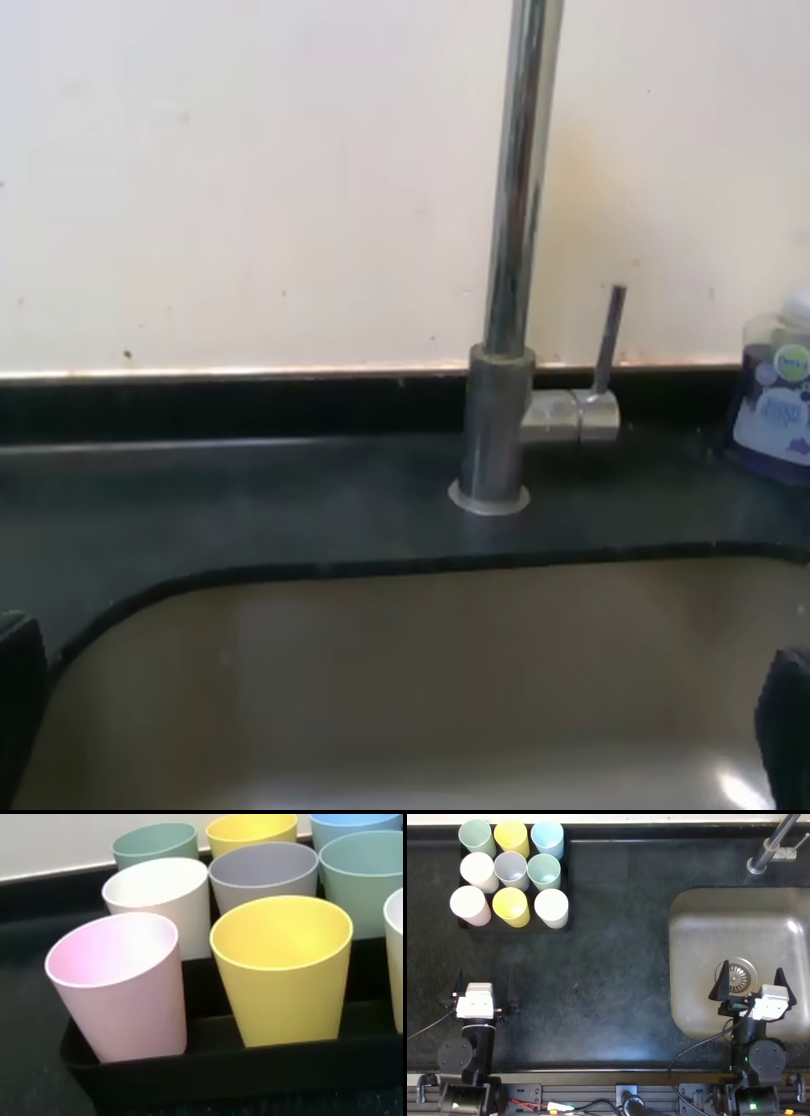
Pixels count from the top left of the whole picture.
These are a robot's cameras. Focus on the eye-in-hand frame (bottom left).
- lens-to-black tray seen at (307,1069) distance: 10.8 in
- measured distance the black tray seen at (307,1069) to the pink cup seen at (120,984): 4.4 in
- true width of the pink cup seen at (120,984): 2.8 in
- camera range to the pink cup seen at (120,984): 10.1 in
